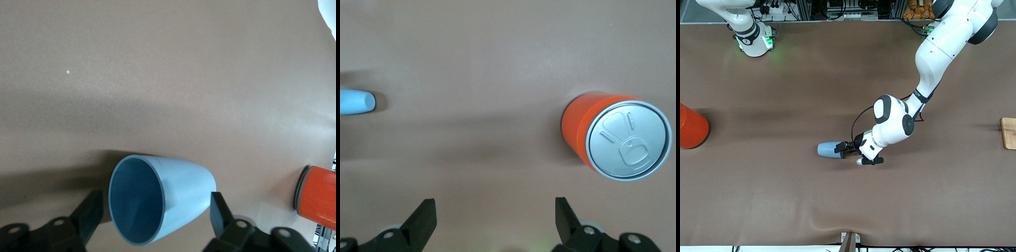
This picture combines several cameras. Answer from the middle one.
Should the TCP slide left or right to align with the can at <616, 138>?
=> right
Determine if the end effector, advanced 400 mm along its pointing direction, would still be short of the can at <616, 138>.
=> no
